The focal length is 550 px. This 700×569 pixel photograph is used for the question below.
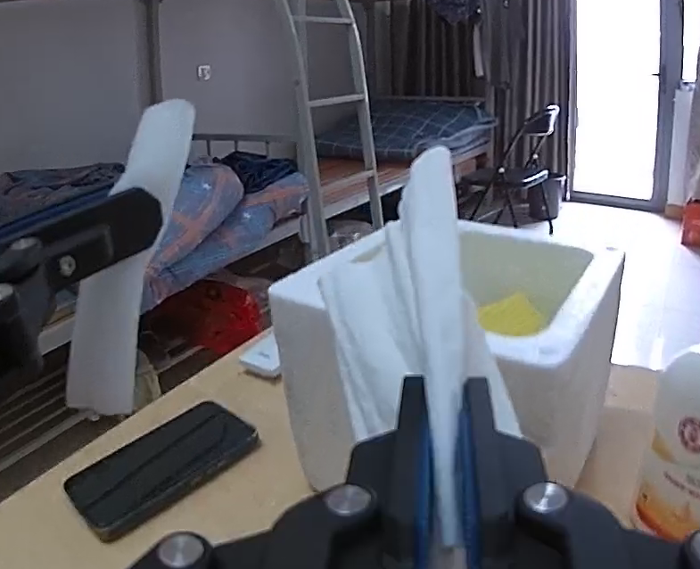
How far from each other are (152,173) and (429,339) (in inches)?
4.06

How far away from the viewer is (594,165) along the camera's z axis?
348.5 centimetres

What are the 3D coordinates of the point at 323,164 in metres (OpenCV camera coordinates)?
(-0.146, -0.614, 2.788)

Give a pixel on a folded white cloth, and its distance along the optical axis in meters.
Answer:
(432, 268), 0.134 meters

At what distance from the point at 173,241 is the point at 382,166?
1748 millimetres

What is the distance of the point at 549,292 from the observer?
1.226ft

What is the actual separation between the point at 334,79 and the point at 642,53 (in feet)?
6.917

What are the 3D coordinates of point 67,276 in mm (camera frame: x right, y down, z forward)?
(-75, -1, 131)

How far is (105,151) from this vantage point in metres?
2.342

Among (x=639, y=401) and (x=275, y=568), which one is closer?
(x=275, y=568)

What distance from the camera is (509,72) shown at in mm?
3343

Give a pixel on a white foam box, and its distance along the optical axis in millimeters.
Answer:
(559, 358), 232 millimeters

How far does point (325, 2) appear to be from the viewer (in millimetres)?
3320

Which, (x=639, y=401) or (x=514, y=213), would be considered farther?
(x=514, y=213)

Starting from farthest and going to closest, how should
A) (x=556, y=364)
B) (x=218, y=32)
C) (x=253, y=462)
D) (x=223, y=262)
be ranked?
(x=218, y=32) → (x=223, y=262) → (x=253, y=462) → (x=556, y=364)

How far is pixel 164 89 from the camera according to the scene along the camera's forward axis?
252.0cm

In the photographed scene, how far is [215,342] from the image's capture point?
6.253 feet

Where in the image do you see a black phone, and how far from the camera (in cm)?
[162, 468], 40.0 cm

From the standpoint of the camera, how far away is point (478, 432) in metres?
0.094

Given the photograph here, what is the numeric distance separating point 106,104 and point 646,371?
8.175 feet
